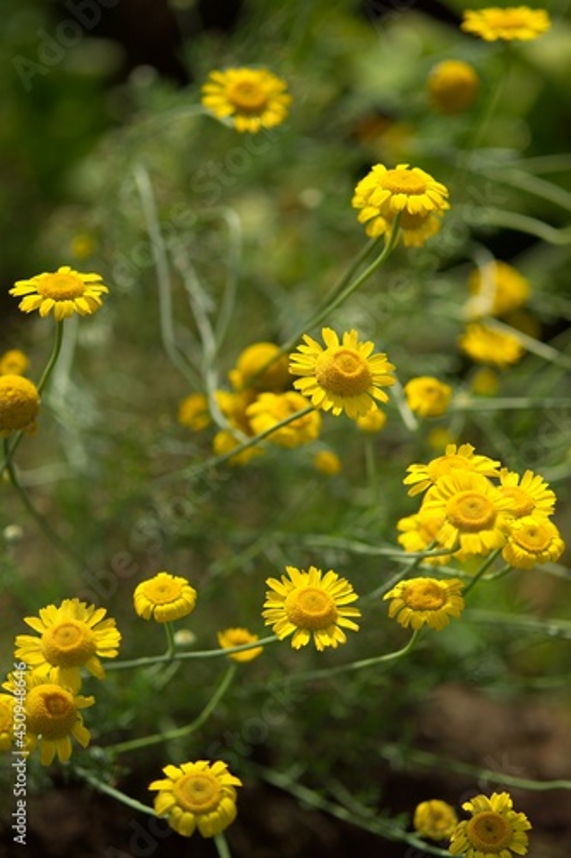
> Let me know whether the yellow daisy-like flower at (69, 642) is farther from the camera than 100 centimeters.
no
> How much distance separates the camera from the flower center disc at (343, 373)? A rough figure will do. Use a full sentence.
The flower center disc at (343, 373) has a depth from the camera of 55 centimeters.
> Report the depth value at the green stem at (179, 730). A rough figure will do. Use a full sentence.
The estimated depth of the green stem at (179, 730) from the camera is 62 centimeters.
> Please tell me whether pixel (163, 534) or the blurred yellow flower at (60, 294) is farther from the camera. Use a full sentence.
Comparing how far pixel (163, 534) and the blurred yellow flower at (60, 294) are from the camera, the farther is pixel (163, 534).
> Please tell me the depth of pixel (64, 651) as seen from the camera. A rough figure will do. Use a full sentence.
Pixel (64, 651) is at a depth of 53 centimeters.
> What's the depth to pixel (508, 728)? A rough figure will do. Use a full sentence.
From the viewpoint of this photo, pixel (508, 728) is 80 centimeters away.
